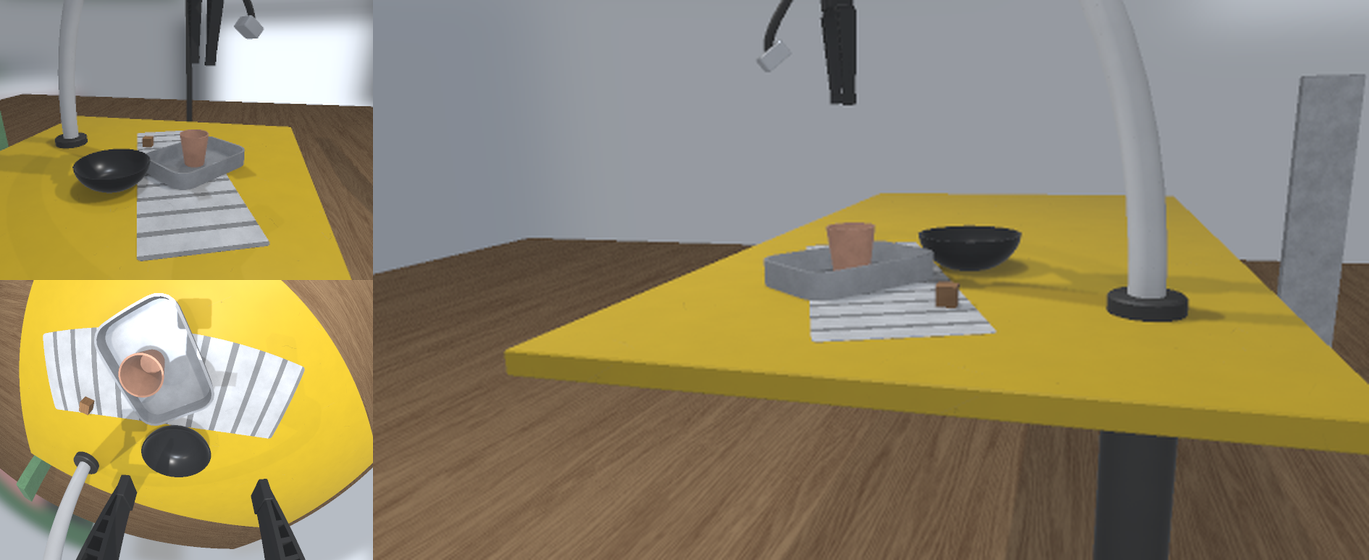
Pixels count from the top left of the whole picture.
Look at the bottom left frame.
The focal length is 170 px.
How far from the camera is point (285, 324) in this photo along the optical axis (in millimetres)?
236

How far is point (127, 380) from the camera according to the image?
0.813 feet

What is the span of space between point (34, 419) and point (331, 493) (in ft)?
4.535

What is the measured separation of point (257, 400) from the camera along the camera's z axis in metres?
0.331

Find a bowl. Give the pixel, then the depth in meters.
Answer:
(176, 451), 0.419 meters

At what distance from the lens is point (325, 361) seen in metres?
0.262

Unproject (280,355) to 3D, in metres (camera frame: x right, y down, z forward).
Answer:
(0.180, -0.128, 0.272)

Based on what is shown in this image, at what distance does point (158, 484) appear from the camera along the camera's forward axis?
518mm

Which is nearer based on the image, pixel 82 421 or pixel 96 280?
pixel 96 280

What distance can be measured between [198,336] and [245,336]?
8.4 centimetres

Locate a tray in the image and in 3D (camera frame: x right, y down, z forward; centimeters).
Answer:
[175,349], at (-2.0, -12.5, 27.7)

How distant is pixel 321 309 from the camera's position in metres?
0.740

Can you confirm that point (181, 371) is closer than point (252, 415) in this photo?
Yes

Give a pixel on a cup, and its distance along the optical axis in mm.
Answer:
(143, 373), 290 mm

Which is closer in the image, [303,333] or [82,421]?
[303,333]

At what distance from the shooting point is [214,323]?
0.822 ft

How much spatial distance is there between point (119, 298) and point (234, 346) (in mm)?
223

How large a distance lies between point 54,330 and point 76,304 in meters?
0.080

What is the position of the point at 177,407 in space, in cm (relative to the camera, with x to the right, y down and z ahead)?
(-1.8, -2.6, 34.6)

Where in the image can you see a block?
(86, 405)

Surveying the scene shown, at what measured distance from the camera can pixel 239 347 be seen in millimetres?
272
